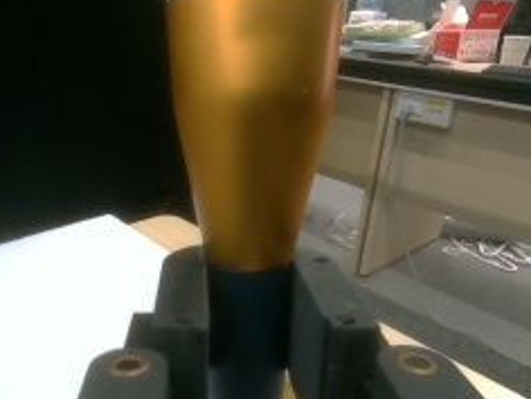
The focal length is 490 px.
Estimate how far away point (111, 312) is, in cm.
45.2
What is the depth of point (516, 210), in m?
1.392
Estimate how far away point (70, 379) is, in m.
0.371
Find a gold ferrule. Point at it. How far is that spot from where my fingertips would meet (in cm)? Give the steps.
Where the fingertips would meet: at (240, 283), depth ~ 11.2 cm
Gold ferrule: at (253, 34), depth ~ 7.1 cm
Ahead = object depth - fingertip depth = 7.1 - 11.2 = -4.1 cm
Right of the fingertips ~ -0.1 cm
Down from the fingertips ~ -3.8 cm
Total distance = sqrt(ahead**2 + right**2 + down**2) = sqrt((-4.1)**2 + (-0.1)**2 + (-3.8)**2) = 5.6 cm
